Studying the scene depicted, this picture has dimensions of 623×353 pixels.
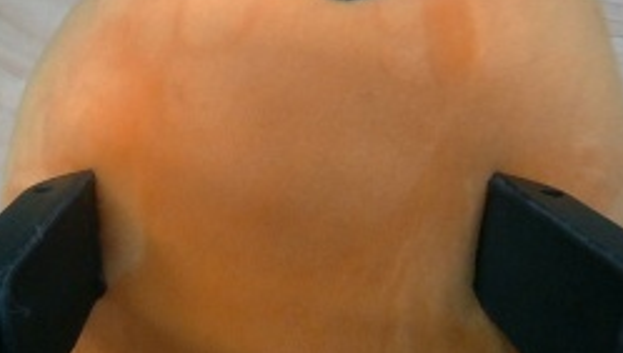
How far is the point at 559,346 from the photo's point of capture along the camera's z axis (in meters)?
0.081

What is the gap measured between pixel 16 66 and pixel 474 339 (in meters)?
0.198

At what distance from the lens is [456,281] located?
104 mm

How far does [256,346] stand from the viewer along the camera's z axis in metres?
0.100

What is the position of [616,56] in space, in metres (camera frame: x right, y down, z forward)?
(0.103, -0.041, 0.203)

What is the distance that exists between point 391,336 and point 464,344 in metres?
0.013

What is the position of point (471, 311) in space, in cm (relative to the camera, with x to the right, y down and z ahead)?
(2.9, 2.5, 10.4)

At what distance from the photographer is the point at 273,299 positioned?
4.01 inches

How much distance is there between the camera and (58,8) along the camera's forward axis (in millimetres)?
222

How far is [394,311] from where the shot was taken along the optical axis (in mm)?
102

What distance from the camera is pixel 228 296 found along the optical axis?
10.2 centimetres

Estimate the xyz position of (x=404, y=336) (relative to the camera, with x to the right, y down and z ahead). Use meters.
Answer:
(0.016, 0.029, 0.102)

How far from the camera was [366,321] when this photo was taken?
10.1cm

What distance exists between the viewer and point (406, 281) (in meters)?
0.103
